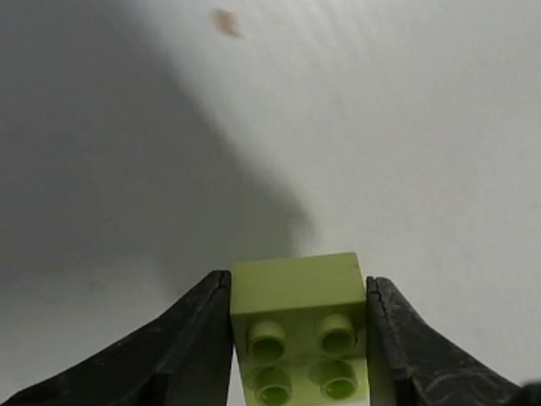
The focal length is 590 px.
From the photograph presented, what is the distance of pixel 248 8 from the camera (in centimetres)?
13.6

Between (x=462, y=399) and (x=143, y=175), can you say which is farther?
(x=143, y=175)

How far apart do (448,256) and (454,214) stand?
0.018m

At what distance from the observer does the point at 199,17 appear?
13.4 centimetres

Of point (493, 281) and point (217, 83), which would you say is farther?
point (493, 281)

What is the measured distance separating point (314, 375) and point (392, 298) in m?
0.035

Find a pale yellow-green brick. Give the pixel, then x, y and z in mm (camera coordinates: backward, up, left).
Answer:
(298,334), at (-138, -31, -7)

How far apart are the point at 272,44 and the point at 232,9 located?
0.042 ft

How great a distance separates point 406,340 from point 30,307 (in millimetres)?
112

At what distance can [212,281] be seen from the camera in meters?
0.137

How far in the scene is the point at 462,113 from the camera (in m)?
0.166

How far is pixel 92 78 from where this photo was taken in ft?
0.447

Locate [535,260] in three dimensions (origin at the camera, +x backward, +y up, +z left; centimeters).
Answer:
(-21.2, -2.2, -9.9)

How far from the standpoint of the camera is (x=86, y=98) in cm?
13.8

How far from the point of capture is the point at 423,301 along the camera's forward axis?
0.680ft

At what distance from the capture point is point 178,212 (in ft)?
0.528

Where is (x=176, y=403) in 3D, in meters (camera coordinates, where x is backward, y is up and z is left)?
(-0.088, -0.030, 0.014)

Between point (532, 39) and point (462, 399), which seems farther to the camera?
point (532, 39)
